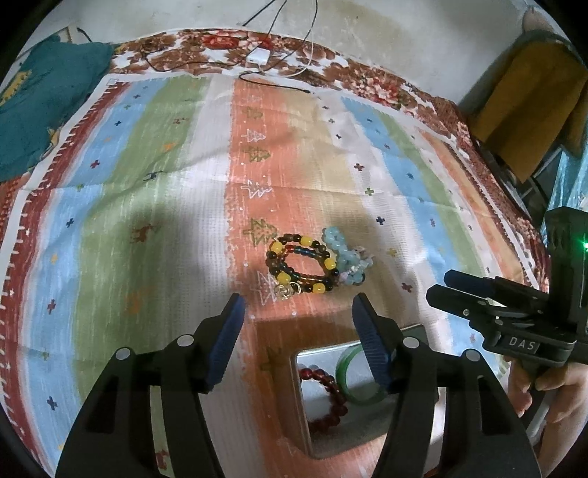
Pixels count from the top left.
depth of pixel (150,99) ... 33.7 cm
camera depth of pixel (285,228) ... 28.2 cm
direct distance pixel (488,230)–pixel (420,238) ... 39.9 cm
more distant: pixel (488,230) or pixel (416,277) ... pixel (488,230)
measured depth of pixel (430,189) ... 46.0 cm
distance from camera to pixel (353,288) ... 27.1 cm
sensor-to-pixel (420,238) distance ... 35.6 cm
